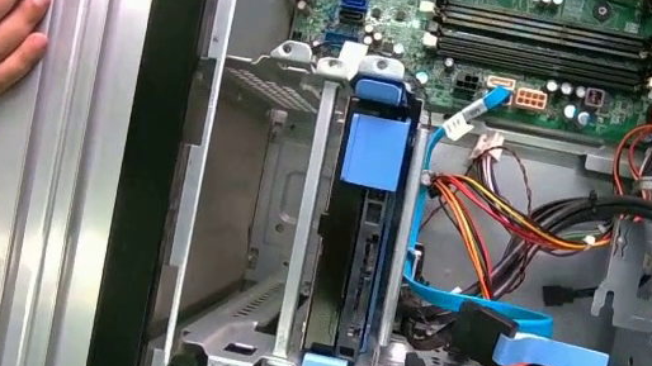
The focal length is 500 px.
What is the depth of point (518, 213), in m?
0.270
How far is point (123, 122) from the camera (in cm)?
35.4
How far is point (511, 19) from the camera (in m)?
0.316
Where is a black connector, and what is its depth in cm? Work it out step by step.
Position in the image: (480, 326)
Edges: (469, 358), (493, 310)
Apparent span = sqrt((493 - 469)^2 + (358 - 310)^2) = 54 px
Actual span ≈ 1.5 cm
Depth = focal length * actual span / apparent span = 500 * 1.5 / 54 = 13.9 cm
